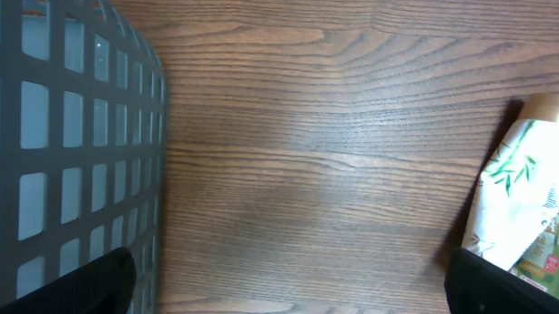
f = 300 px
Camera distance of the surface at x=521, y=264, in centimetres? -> Approximately 27.6 centimetres.
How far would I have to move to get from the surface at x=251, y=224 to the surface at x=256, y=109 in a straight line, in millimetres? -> Somewhere around 119 millimetres.
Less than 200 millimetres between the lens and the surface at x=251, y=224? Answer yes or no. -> no
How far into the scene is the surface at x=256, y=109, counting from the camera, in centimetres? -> The depth is 30.4 centimetres.
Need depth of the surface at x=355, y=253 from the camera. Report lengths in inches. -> 12.0 inches from the camera.
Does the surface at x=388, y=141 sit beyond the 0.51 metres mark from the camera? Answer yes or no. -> no
